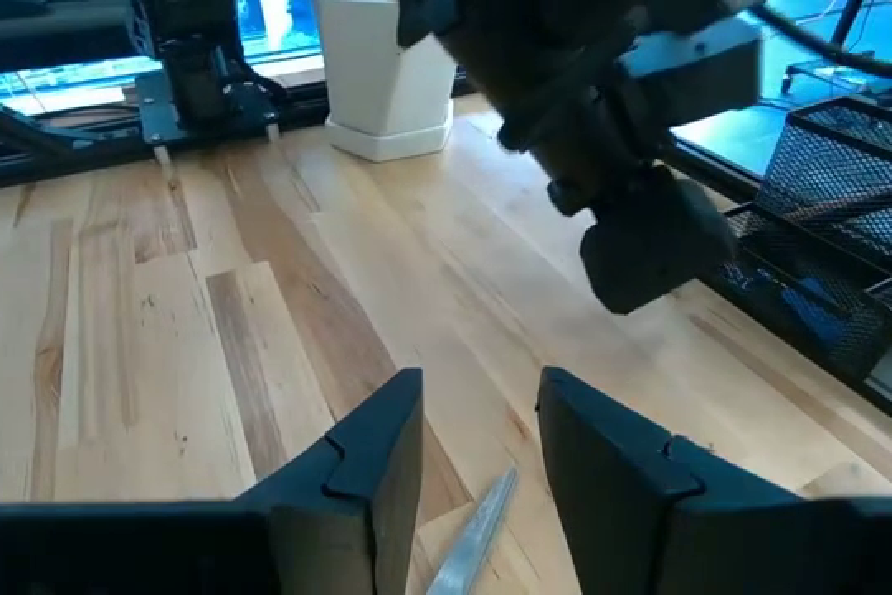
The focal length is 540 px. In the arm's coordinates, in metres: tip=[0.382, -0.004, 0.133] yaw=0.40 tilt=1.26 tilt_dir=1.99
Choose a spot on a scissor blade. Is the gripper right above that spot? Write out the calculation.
Scissor blade: pixel (466, 537)
Going straight down, the gripper lands: below the image
Gap right in the image ≈ -0.003 m
Gap up in the image ≈ 0.044 m
Image right, in the arm's axes = (cos(yaw), sin(yaw)) = (cos(0.40), sin(0.40)) = (0.921, 0.389)
Image up, in the arm's axes = (-sin(yaw), cos(yaw)) = (-0.389, 0.921)
Move = gap right × image right + gap up × image up = -0.003 × (0.921, 0.389) + 0.044 × (-0.389, 0.921) = (-0.020, 0.039) m
New position = tip + move = (0.382, -0.004) + (-0.020, 0.039) = (0.362, 0.035) m
Length of the move = √((-0.020)² + 0.039²) = 0.044 m
Lined up (within 0.02 m)? 0.044 ≥ 0.02, so no
